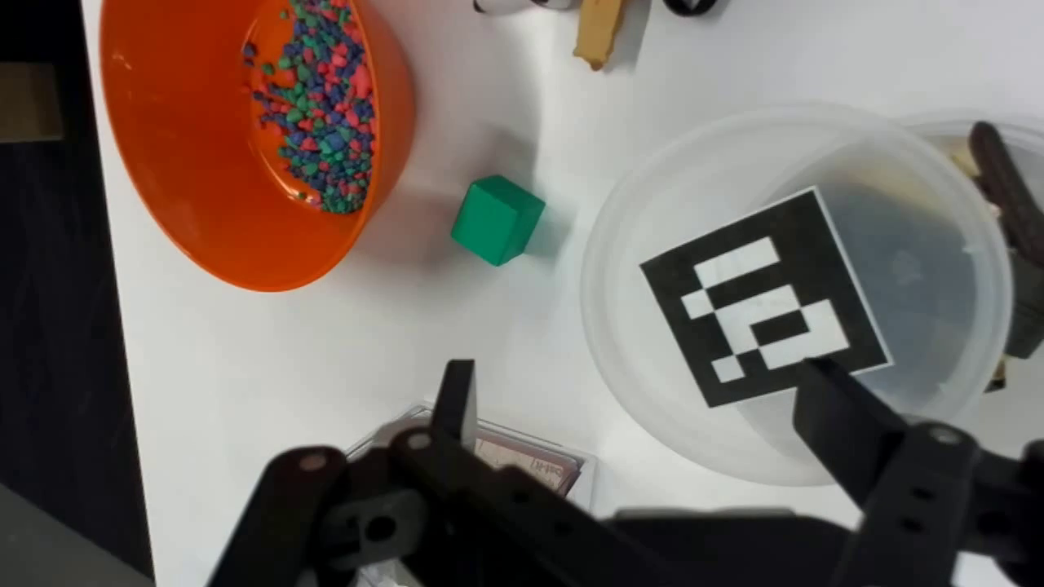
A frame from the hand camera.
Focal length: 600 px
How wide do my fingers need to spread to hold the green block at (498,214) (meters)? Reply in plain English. The green block at (498,214) is roughly 0.037 metres across.
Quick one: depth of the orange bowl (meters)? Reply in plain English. The orange bowl has a depth from the camera of 0.337 metres.
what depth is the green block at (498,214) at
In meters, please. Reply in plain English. The depth of the green block at (498,214) is 0.271 metres.
